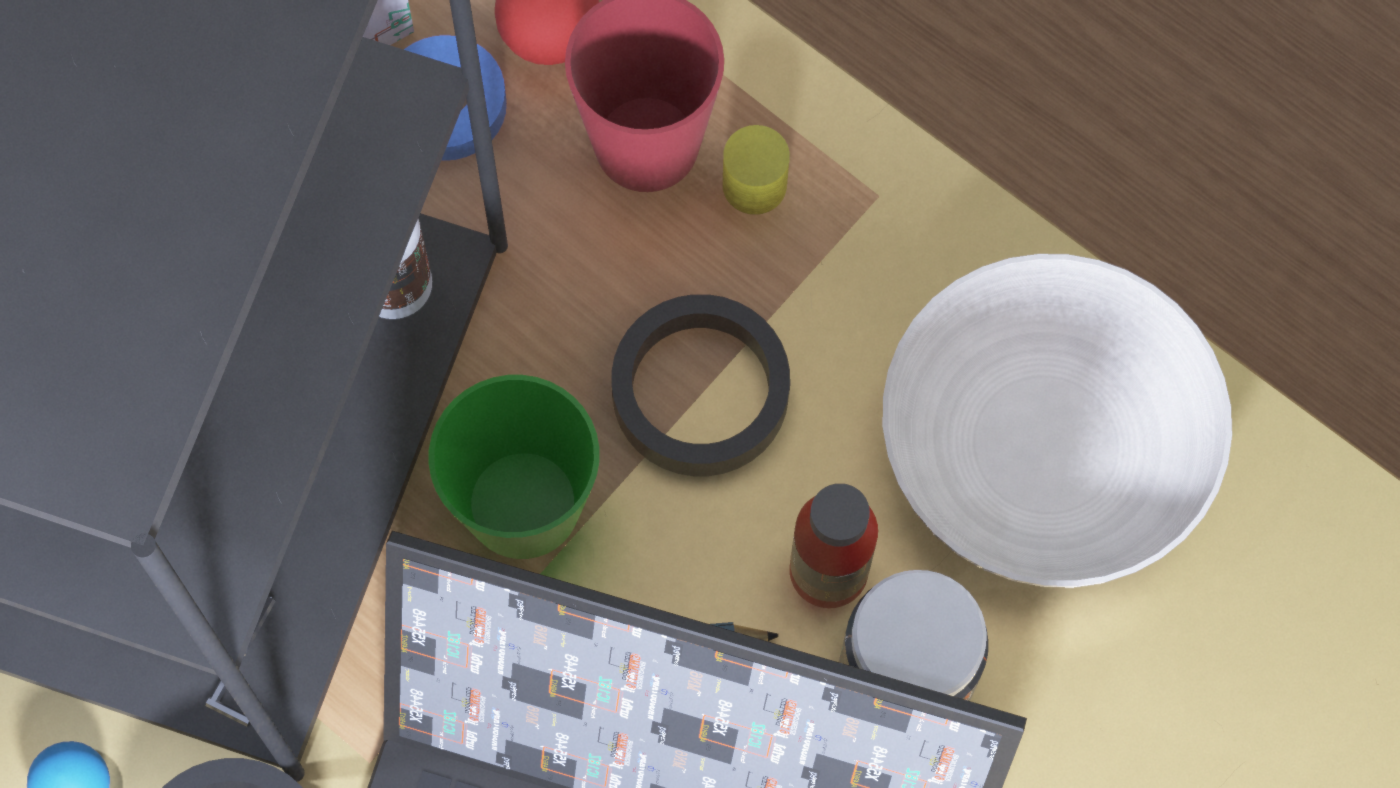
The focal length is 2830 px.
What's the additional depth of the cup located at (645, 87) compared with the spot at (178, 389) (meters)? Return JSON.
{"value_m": 0.52}

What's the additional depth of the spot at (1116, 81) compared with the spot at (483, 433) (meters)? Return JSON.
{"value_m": 1.13}

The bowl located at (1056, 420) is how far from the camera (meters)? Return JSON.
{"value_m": 1.57}

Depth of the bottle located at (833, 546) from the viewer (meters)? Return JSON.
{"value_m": 1.45}

